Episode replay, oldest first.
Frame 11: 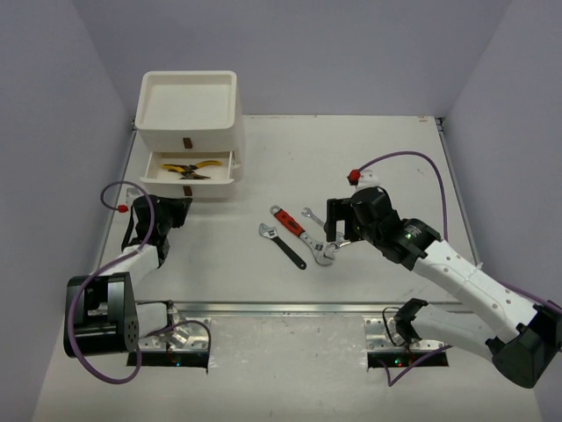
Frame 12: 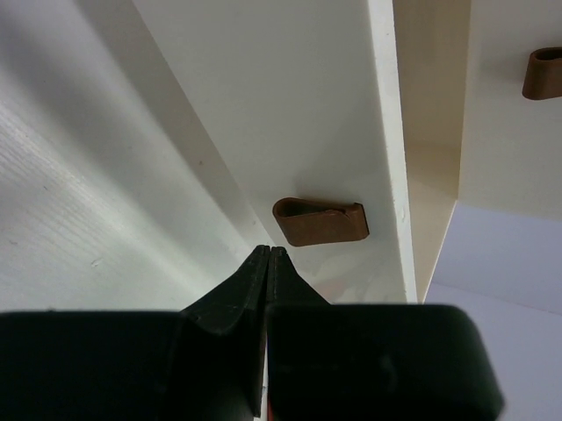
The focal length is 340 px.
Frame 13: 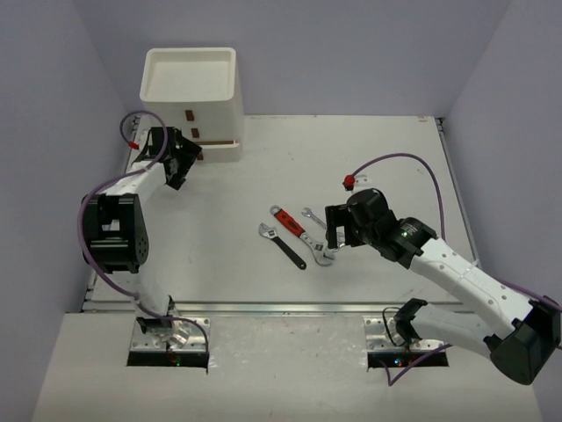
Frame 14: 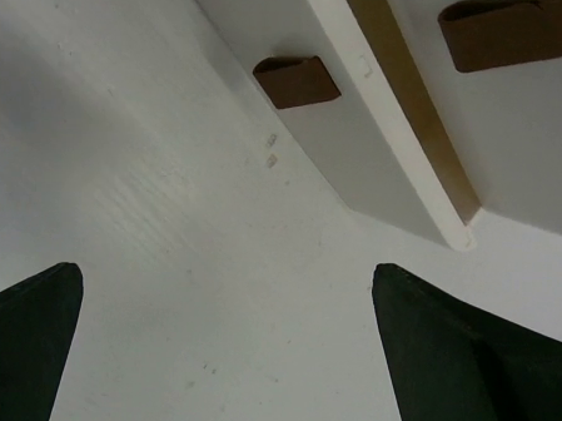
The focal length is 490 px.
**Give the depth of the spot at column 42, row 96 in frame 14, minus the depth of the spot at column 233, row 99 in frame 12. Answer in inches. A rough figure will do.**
3 inches

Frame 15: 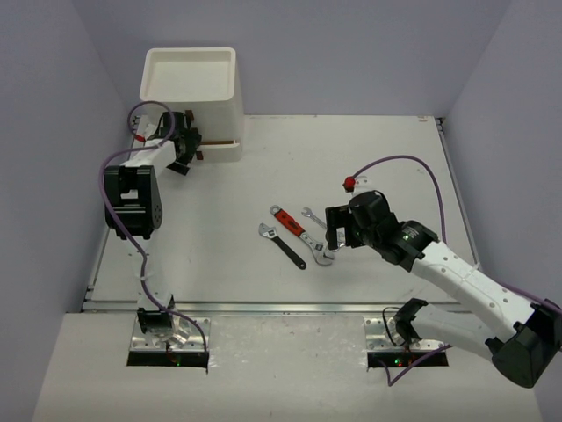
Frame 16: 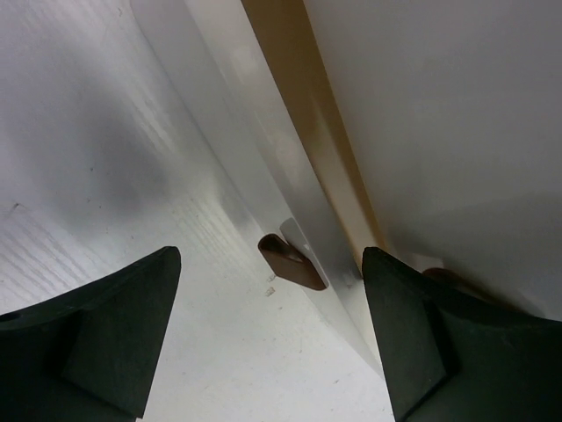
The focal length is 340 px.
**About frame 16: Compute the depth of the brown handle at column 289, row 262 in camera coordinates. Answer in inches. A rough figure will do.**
around 6 inches

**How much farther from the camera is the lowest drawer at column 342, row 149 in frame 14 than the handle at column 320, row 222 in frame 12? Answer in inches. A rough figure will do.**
4 inches

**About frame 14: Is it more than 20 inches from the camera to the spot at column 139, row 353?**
nope

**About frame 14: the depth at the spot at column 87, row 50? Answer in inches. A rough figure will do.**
around 8 inches

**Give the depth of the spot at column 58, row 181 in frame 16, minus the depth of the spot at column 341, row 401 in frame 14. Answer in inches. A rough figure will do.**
-9 inches

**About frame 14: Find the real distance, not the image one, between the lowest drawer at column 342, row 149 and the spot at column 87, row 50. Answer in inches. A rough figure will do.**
around 5 inches

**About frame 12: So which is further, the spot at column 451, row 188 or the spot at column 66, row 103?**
the spot at column 451, row 188

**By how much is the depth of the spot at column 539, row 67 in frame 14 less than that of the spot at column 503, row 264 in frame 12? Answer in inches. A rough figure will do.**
25 inches

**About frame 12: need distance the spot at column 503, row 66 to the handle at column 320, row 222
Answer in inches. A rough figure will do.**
around 5 inches

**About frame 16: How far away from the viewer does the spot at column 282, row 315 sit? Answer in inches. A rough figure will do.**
around 9 inches

